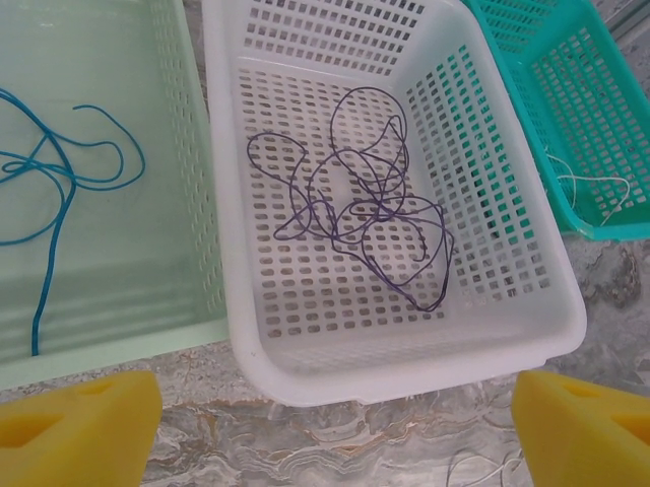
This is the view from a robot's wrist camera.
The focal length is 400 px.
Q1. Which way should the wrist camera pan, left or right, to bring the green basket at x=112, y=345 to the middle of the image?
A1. Left

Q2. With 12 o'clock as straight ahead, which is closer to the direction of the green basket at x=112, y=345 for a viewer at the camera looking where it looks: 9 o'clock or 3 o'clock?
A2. 9 o'clock

